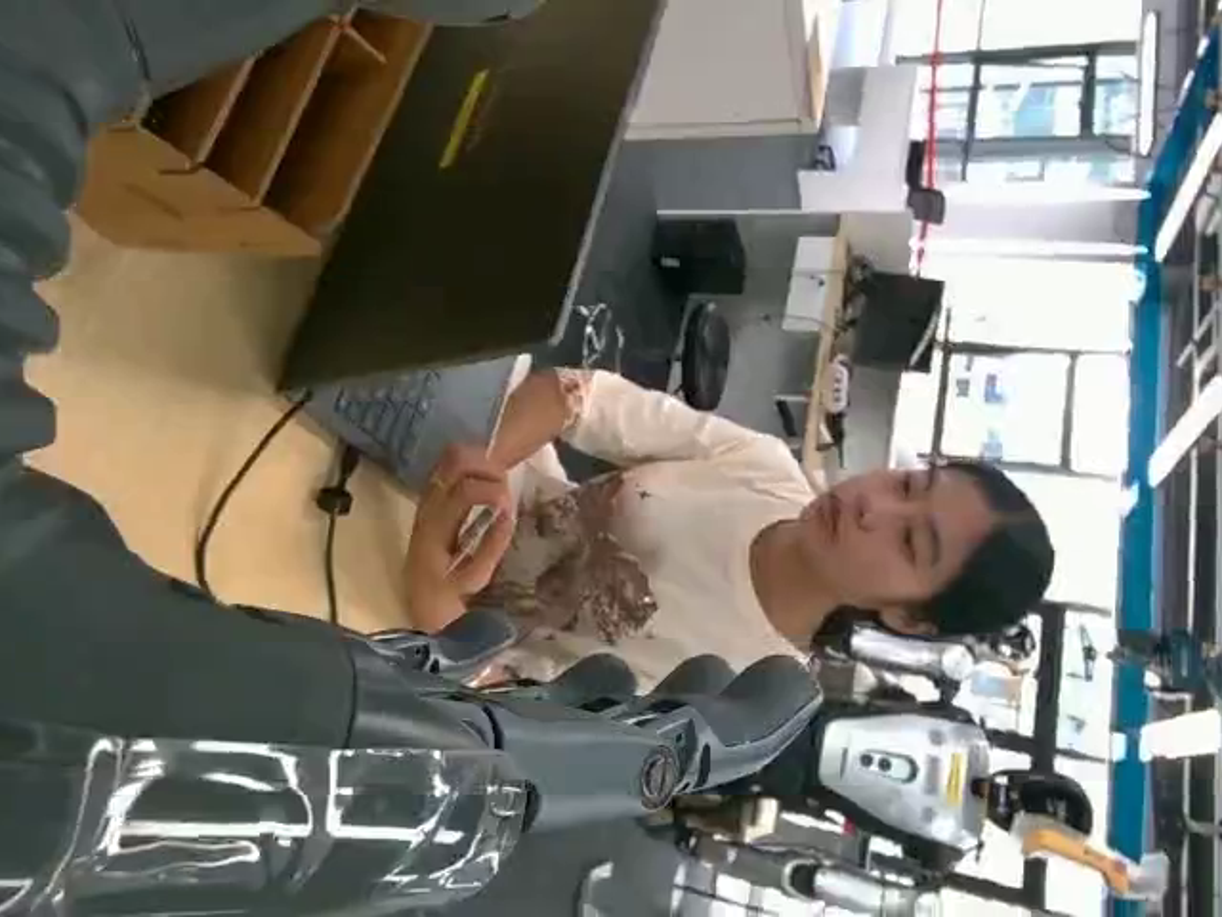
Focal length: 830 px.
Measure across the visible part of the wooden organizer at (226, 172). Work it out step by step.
Real size: about 15.8 cm
Edge pixels: (111, 238), (399, 97)
Apparent size = sqrt((399 - 111)^2 + (238 - 97)^2) = 321 px
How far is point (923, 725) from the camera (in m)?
1.98
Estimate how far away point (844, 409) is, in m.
2.95
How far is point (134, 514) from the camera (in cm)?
44.0
